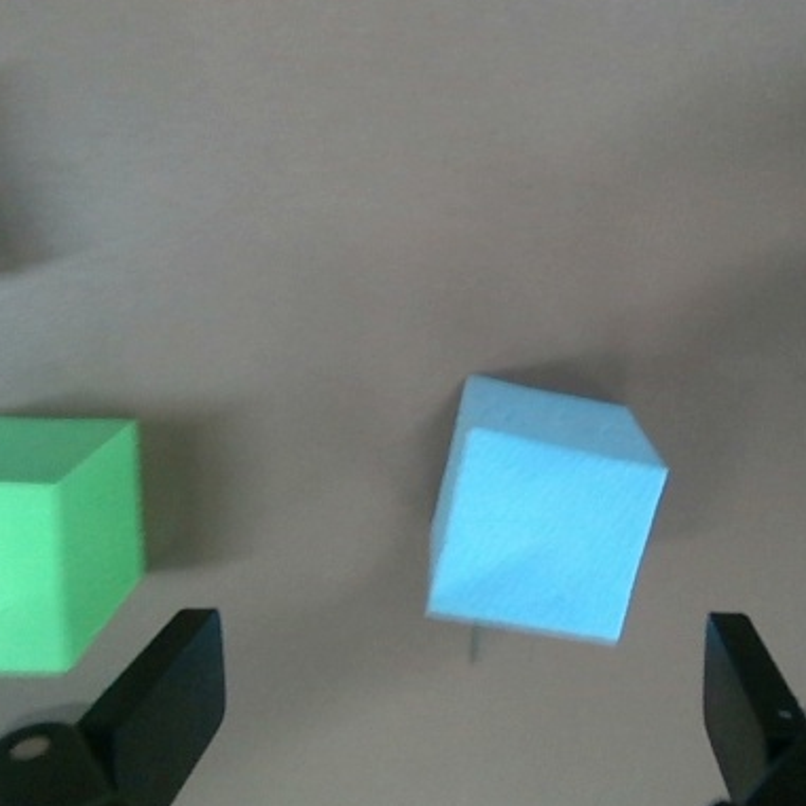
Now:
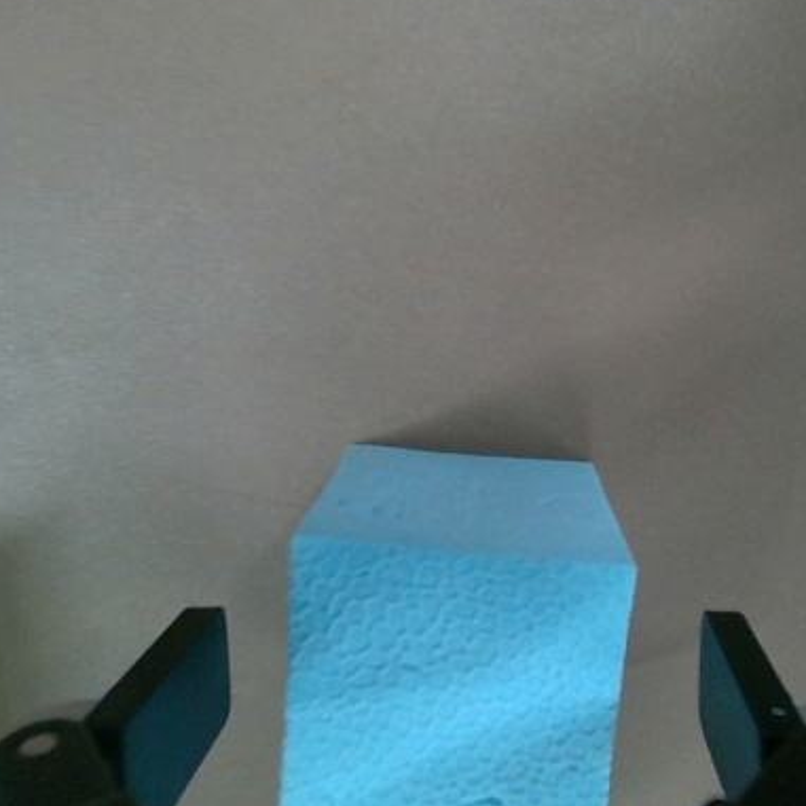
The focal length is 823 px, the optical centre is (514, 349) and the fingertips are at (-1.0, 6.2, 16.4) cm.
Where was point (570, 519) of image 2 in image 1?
[623, 439]
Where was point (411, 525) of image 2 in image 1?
[531, 431]
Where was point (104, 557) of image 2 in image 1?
[287, 429]
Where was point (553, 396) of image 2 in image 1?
[604, 353]
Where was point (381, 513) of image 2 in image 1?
[511, 420]
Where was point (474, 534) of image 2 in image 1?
[569, 441]
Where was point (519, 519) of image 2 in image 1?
[593, 436]
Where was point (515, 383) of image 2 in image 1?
[580, 339]
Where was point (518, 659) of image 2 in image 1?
[589, 517]
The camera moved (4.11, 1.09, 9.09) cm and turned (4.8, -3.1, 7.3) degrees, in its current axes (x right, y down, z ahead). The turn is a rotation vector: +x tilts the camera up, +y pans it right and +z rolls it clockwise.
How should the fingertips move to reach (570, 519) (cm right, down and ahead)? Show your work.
In image 1: (623, 439)
Lens distortion: small
Without the rotation = (623, 439) rotated by (-4.8, 3.1, -7.3) degrees = (685, 493)
Shift in x = 685 − 570 = 115 px
Pixels from centre = 685 − 514 = 171 px
Depth = (focal length × move right − pixels from centre × move ahead) ÷ shift = (823 × 4.11 − 171 × 9.09) ÷ 115 = (3382.53 − 1554.39) ÷ 115 = 1828.14 ÷ 115 = 15.9 cm
Right of the camera = (x − centre x) × depth ÷ focal length = (570 − 514) × 15.9 ÷ 823 = 1.1 cm
Down from the camera = (y − centre y) × depth ÷ focal length = (519 − 349) × 15.9 ÷ 823 = 3.3 cm
Offset = (right, down, depth) − fingertips = (1.1, 3.3, 15.9) − (-1.0, 6.2, 16.4) = (2.1, -2.9, -0.5) cm
Between the fingers? no
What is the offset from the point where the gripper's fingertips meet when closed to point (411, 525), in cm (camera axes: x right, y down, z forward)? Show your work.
In image 1: (531, 431)
Lens distortion: small
Without the rotation = (531, 431) rotated by (-4.8, 3.1, -7.3) degrees = (591, 496)
Shift in x = 591 − 411 = 180 px
Pixels from centre = 591 − 514 = 77 px
Depth = (focal length × move right − pixels from centre × move ahead) ÷ shift = (823 × 4.11 − 77 × 9.09) ÷ 180 = (3382.53 − 699.93) ÷ 180 = 2682.6 ÷ 180 = 14.9 cm
Right of the camera = (x − centre x) × depth ÷ focal length = (411 − 514) × 14.9 ÷ 823 = -1.9 cm
Down from the camera = (y − centre y) × depth ÷ focal length = (525 − 349) × 14.9 ÷ 823 = 3.2 cm
Offset = (right, down, depth) − fingertips = (-1.9, 3.2, 14.9) − (-1.0, 6.2, 16.4) = (-0.9, -3.0, -1.5) cm
Between the fingers? no
